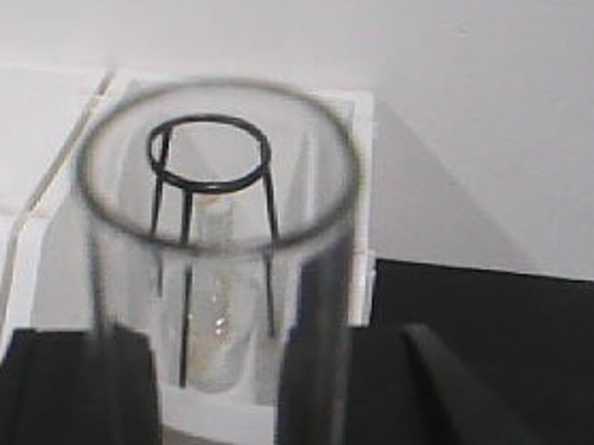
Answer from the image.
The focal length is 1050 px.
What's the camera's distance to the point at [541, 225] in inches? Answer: 25.8 in.
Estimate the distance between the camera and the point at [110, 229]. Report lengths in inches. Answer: 3.7 in.
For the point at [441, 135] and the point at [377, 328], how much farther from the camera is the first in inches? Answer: 20.3 in.
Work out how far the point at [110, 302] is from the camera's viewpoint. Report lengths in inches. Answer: 3.8 in.
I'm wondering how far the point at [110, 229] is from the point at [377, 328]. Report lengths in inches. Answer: 1.4 in.
